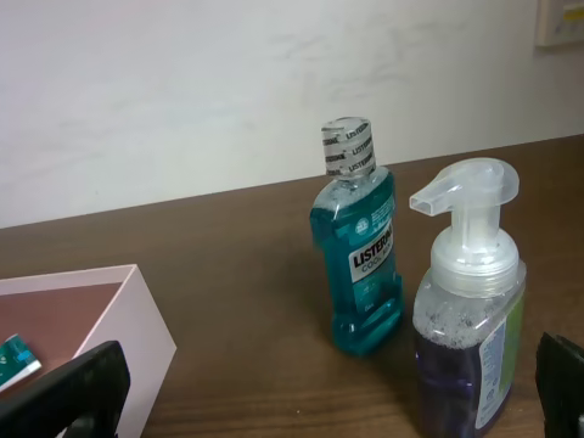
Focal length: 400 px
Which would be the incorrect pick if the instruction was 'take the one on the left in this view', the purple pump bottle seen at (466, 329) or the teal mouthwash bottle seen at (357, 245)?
The purple pump bottle.

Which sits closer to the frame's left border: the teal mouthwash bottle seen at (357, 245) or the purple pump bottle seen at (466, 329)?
The teal mouthwash bottle.

